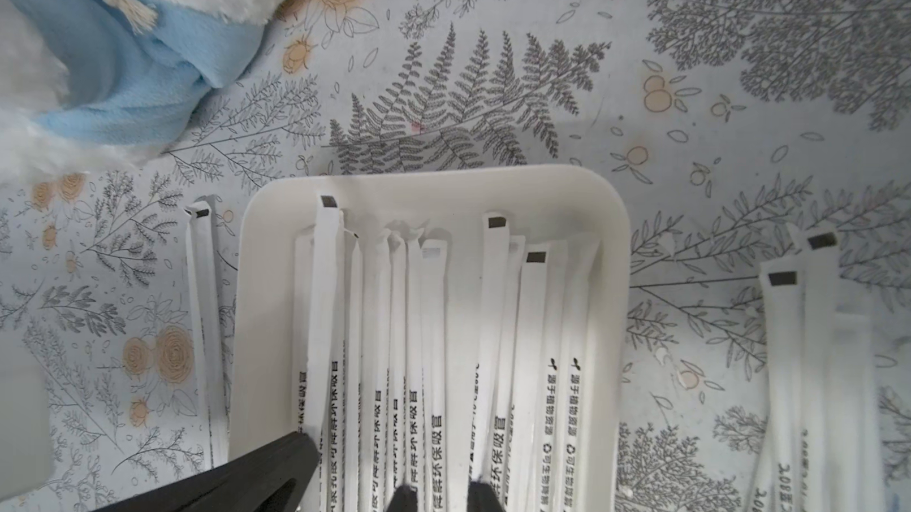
fingertip plane to the plush toy at (64, 65)	4.8 inches
fingertip plane to the storage box at (555, 199)	4.2 inches
TCP line-up move for the plush toy at (64, 65)	left by 6.4 inches, up by 3.7 inches
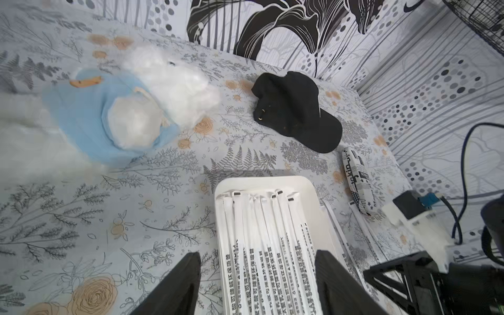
fingertip plane to the plush toy at (77, 130)	4.3 inches
TCP line-up move for the plush toy at (77, 130)	left by 7.0 inches, up by 1.2 inches
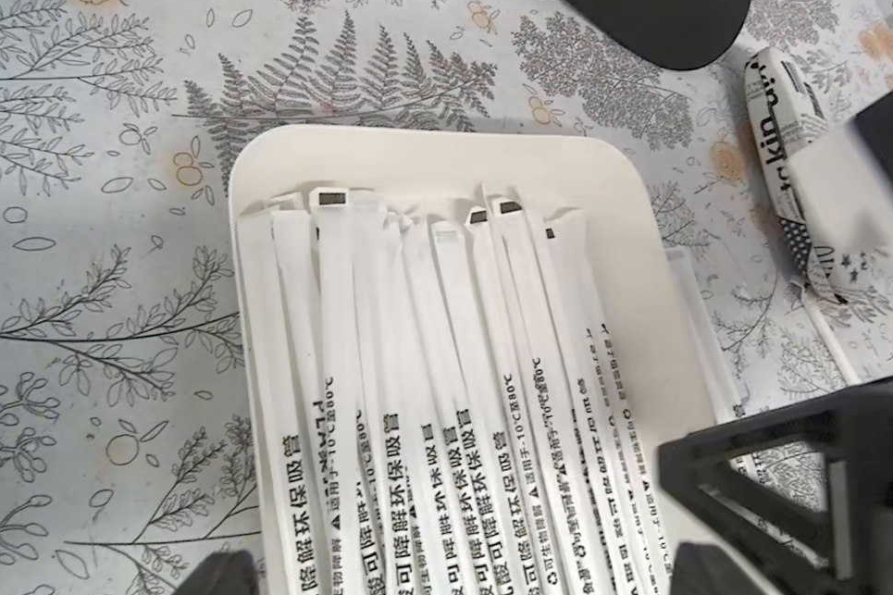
fingertip plane to the shallow white tray at (564, 172)	8.2 inches
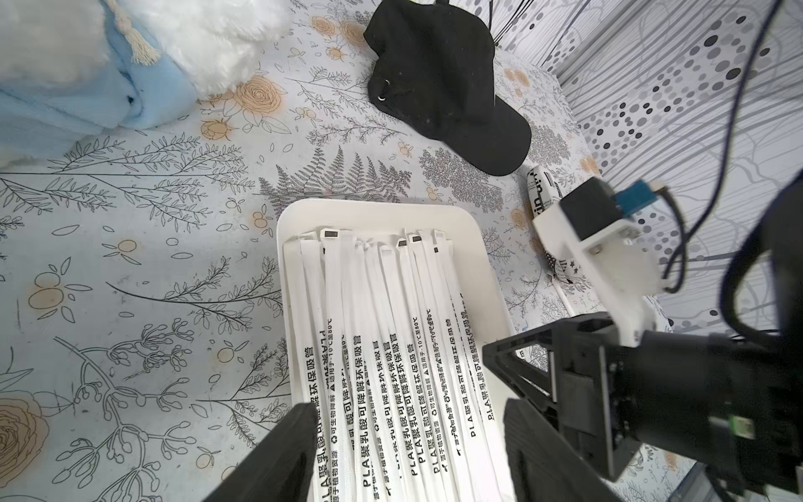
fingertip plane to the shallow white tray at (377, 220)	6.8 inches
